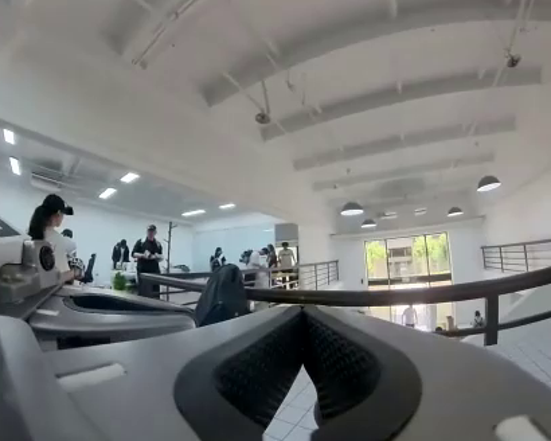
Q1. what depth is pixel (320, 88) at
(in m) Return JSON.
A1. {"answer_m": 2.68}

Q2. Give me the depth of pixel (204, 102). (in m) Return JSON.
A2. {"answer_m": 2.82}

Q3. For this image, is the camera closer to pixel (429, 144) or not, when compared with pixel (368, 97)? Return JSON.
A3. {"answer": false}

Q4. Could you check if pixel (327, 77) is closer to the camera than 1 metre? Return JSON.
A4. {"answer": false}

Q5. Which is at a greater distance from the camera, pixel (437, 85) or pixel (413, 113)? Return JSON.
A5. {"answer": "pixel (413, 113)"}

Q6. How far is pixel (413, 113) to pixel (437, 85)? (in m) Return JSON.
A6. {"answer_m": 0.71}

